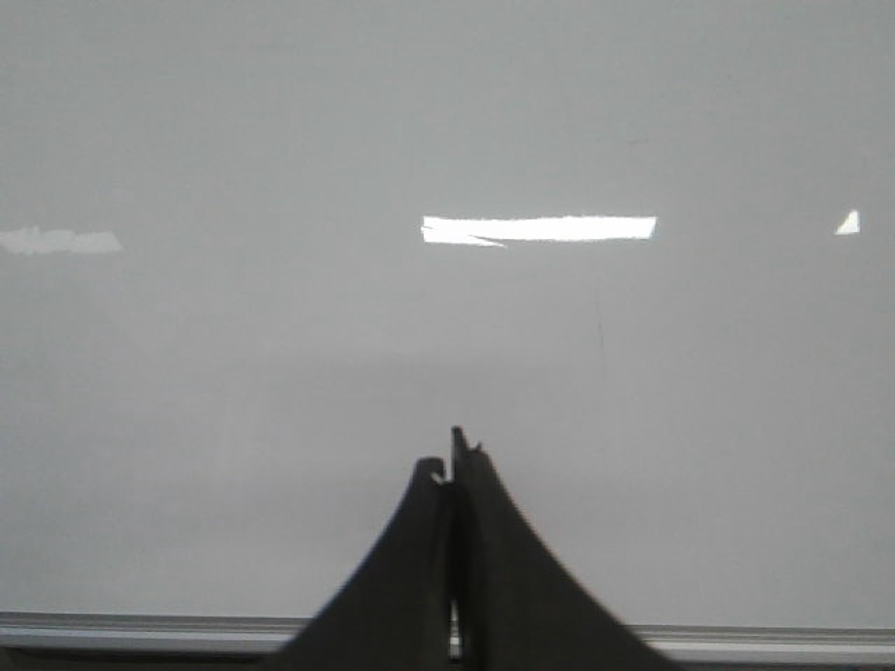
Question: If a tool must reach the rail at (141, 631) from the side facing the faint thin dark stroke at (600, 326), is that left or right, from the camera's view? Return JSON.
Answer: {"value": "right"}

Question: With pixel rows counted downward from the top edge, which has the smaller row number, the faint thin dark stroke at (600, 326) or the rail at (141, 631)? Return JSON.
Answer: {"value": "the faint thin dark stroke"}

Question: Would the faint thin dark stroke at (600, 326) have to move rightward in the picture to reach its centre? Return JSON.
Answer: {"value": "no"}

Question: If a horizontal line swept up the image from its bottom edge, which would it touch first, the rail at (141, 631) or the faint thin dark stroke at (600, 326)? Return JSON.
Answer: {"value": "the rail"}

